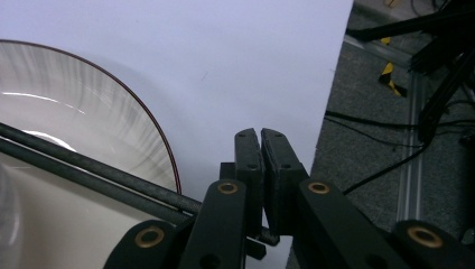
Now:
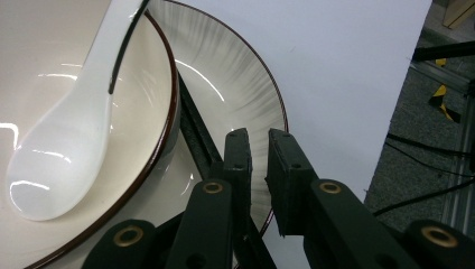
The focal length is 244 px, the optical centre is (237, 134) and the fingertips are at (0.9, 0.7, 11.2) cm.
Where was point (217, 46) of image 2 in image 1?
[100, 93]
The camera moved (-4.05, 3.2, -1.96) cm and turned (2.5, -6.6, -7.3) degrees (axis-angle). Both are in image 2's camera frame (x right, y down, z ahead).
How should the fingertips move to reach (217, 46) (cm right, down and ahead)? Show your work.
Match in image 1: (100, 93)
Lens distortion: small
Without the rotation = (100, 93) rotated by (-2.5, 6.6, 7.3) degrees = (141, 91)
Shift in x = 141 - 217 = -76 px
Pixels from centre = 141 - 237 = -96 px
Depth = (focal length × move right - pixels from centre × move ahead) / shift = (244 × (-4.05) - (-96) × (-1.96)) / (-76) = (-988.2 - 188.16) / (-76) = -1176.36 / (-76) = 15.5 cm
Right of the camera = (x - centre x) × depth / focal length = (217 - 237) × 15.5 / 244 = -1.3 cm
Down from the camera = (y - centre y) × depth / focal length = (46 - 134) × 15.5 / 244 = -5.6 cm
From the fingertips = (right, down, depth) - fingertips = (-1.3, -5.6, 15.5) - (0.9, 0.7, 11.2) = (-2.2, -6.3, 4.3) cm
Between the fingers? no
